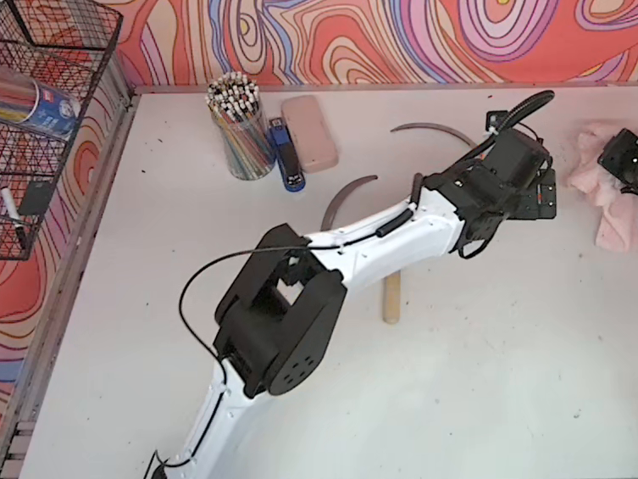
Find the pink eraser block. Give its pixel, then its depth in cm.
(319, 153), 109.8 cm
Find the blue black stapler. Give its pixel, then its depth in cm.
(292, 177), 106.9 cm
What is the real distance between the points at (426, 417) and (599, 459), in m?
0.233
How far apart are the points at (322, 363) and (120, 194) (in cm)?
67.8
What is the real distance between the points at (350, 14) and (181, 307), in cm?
72.1
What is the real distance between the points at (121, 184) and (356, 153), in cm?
42.4
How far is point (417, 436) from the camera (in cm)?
82.4
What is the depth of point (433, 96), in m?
1.237
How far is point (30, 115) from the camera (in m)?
0.741
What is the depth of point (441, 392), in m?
0.859
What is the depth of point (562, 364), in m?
0.885
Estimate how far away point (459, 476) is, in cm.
79.5
